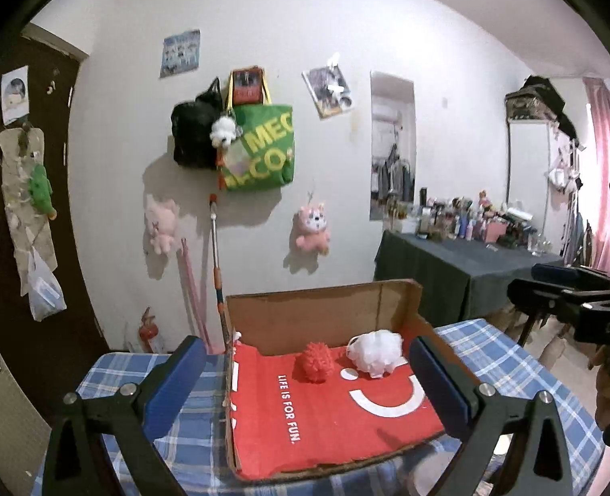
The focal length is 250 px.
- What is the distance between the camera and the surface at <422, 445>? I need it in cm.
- ~22.9 centimeters.
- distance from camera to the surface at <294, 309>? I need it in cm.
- ~42.5 centimeters.
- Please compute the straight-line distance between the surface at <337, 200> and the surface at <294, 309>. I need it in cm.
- ~94.1 centimeters.
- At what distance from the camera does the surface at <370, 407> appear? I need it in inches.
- ~12.4 inches.
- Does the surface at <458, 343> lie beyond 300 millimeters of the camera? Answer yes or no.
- Yes.
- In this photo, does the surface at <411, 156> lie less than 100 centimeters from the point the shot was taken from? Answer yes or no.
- No.
